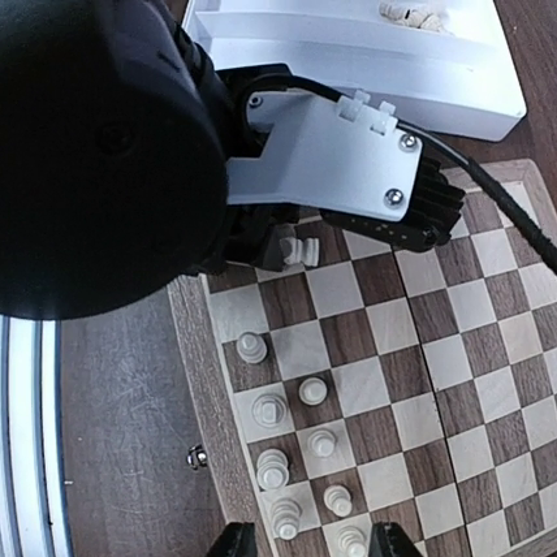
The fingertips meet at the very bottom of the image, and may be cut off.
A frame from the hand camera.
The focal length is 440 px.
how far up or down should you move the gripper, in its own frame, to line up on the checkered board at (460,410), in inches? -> In the gripper's frame, the vertical correction needed to align with the checkered board at (460,410) is 3.0 inches down.
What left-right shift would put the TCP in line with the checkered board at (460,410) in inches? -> 3.7 inches right to line up with the checkered board at (460,410).
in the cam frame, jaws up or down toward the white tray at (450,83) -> Direction: up.
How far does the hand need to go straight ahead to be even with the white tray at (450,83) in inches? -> Something like 12.7 inches.
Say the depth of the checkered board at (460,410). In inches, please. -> Estimated at 10.3 inches.
